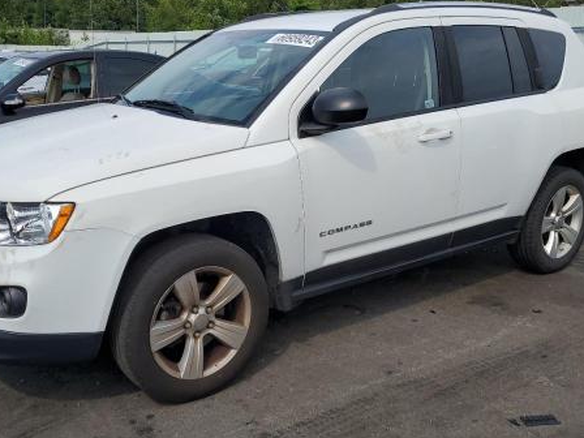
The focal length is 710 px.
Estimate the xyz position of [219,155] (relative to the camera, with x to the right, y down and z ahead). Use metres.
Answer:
(-0.33, -0.29, 3.24)

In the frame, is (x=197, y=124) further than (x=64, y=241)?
Yes

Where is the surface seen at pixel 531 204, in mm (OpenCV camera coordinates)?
(1614, -102, 4830)

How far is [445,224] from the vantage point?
4.24 m

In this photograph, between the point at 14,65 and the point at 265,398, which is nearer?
the point at 265,398

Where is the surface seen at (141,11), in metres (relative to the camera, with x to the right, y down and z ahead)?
(-16.54, -22.84, 77.50)

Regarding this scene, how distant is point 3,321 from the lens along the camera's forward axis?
9.32ft

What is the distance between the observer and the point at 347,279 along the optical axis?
381 cm

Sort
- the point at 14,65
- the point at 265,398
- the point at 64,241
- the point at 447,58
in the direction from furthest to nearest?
the point at 14,65, the point at 447,58, the point at 265,398, the point at 64,241

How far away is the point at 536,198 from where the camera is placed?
4877 millimetres

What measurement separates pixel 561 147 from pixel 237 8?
1932 inches

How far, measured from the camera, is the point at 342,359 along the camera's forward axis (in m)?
3.81

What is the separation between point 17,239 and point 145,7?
239 ft

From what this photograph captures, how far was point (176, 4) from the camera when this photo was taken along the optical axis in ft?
171

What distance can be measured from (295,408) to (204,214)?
1.00 meters

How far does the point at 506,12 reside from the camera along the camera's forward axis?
469 cm

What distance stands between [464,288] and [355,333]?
1152 mm

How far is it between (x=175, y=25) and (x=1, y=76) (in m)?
43.8

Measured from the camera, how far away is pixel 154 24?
2016 inches

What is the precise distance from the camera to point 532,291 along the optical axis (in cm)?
488

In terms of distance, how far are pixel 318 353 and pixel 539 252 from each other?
6.54ft

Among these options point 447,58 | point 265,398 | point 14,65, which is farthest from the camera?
point 14,65

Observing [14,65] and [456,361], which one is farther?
[14,65]
